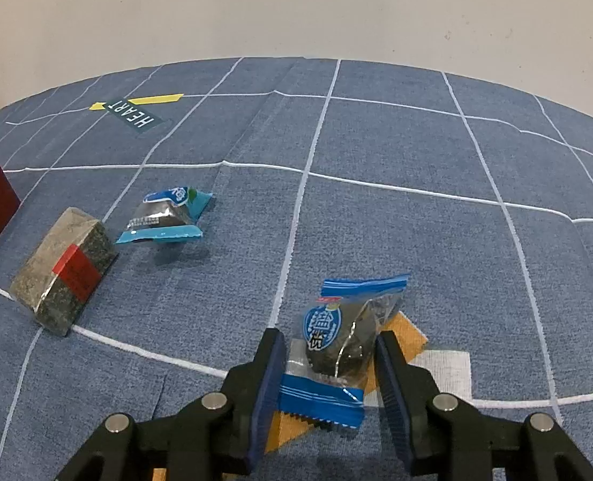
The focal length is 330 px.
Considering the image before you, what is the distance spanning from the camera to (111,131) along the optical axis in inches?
10.70

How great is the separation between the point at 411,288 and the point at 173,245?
12.1 cm

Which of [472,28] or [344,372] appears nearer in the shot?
[344,372]

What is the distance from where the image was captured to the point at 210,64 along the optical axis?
1.226 feet

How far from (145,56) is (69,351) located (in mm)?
440

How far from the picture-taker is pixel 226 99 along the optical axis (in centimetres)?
28.9

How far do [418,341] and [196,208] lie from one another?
130 mm

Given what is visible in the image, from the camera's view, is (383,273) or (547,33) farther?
(547,33)

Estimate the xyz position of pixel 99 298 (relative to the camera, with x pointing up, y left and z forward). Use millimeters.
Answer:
(-28, 102, 146)

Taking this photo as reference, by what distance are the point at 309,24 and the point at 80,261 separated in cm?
35.6

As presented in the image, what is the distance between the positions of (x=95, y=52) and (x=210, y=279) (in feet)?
1.637

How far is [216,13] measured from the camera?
0.342 metres

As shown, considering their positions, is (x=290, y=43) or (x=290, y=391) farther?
(x=290, y=43)

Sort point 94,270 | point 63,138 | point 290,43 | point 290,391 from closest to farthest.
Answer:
point 290,391 → point 94,270 → point 63,138 → point 290,43

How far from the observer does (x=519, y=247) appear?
153 millimetres

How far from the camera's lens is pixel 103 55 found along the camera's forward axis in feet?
1.306

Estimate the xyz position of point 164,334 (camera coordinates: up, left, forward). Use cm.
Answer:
(-4.0, 5.9, 13.2)

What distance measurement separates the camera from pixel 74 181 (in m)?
0.221

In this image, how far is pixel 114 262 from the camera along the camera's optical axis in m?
0.162

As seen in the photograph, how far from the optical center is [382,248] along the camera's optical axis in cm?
15.8

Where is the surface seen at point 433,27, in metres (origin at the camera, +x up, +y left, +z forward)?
(0.253, -0.153, 0.302)

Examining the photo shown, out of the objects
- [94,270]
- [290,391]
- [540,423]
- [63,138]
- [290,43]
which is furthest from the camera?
[290,43]

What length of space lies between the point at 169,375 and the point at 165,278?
0.166 feet
